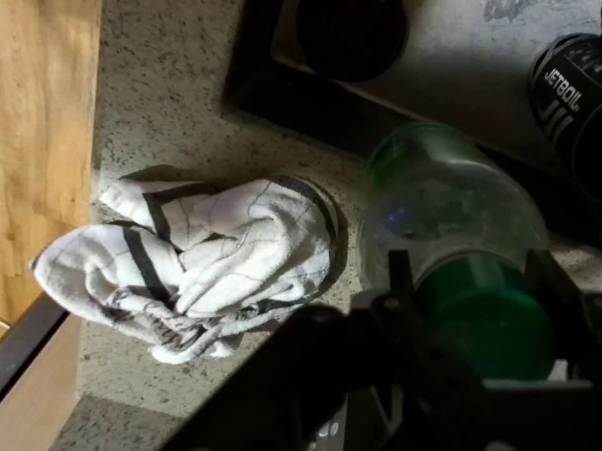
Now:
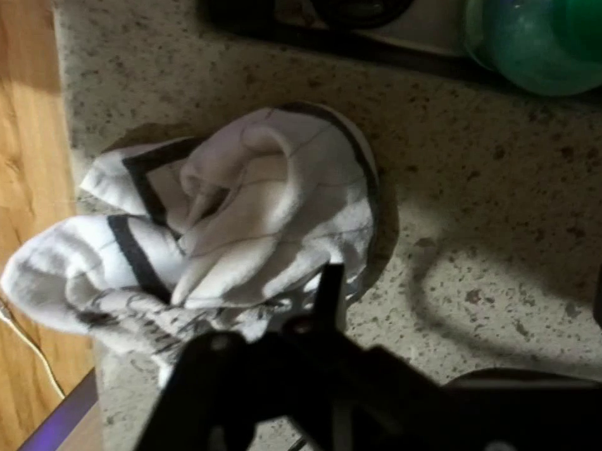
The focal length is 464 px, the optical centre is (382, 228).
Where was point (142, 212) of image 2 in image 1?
[149, 226]
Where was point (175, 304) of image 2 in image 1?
[179, 312]
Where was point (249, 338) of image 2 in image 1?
[228, 334]
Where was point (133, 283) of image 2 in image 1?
[141, 283]
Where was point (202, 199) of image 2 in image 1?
[204, 233]
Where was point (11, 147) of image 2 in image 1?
out of view
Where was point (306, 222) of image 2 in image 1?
[284, 268]
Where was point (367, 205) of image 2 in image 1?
[327, 254]
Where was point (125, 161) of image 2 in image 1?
[145, 194]
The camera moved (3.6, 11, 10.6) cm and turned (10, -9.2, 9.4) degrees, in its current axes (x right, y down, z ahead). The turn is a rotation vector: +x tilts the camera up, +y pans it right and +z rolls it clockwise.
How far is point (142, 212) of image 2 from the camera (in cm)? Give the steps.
In image 1: (149, 226)
Lens distortion: small
Corrected for the turn = (149, 226) rotated by (-10, 9.2, -9.4) degrees = (241, 336)
Disparity in y = 336 - 212 = 124 px
Pixels from centre = 336 - 228 = 108 px
Depth = (focal length × move down - pixels from centre × move ahead) / disparity = (464 × 11 - 108 × 10.6) / 124 = (5104 - 1144.8) / 124 = 3959.2 / 124 = 31.9 cm
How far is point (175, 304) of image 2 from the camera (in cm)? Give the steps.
In image 1: (179, 312)
Lens distortion: small
Corrected for the turn = (179, 312) rotated by (-10, 9.2, -9.4) degrees = (277, 419)
Disparity in y = 419 - 304 = 115 px
Pixels from centre = 419 - 228 = 191 px
Depth = (focal length × move down - pixels from centre × move ahead) / disparity = (464 × 11 - 191 × 10.6) / 115 = (5104 - 2024.6) / 115 = 3079.4 / 115 = 26.8 cm
